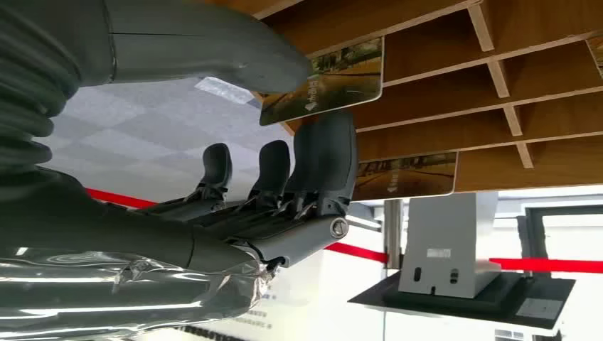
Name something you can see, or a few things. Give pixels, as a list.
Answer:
- card [324,81]

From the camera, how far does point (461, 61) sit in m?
0.111
